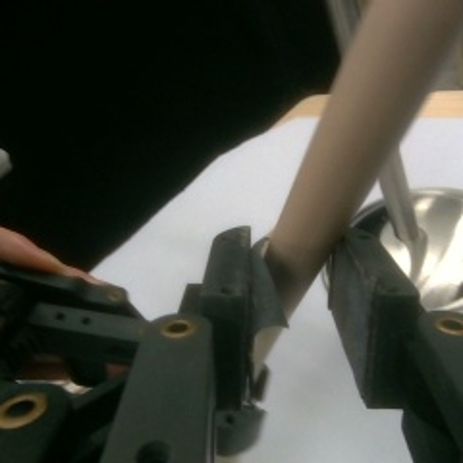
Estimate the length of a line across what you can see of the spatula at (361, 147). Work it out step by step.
Actual size ≈ 1.5 cm
Edges: (319, 124), (385, 160)
Apparent size = sqrt((385 - 319)^2 + (160 - 124)^2) = 75 px
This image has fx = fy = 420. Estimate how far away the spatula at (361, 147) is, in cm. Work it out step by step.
Distance = focal length * actual size / apparent size = 420 * 1.5 / 75 = 8.4 cm
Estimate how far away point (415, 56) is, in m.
0.072
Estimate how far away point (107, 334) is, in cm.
15.9
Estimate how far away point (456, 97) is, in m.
0.494
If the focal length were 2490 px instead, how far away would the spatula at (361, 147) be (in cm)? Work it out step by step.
Distance = focal length * actual size / apparent size = 2490 * 1.5 / 75 = 49.8 cm
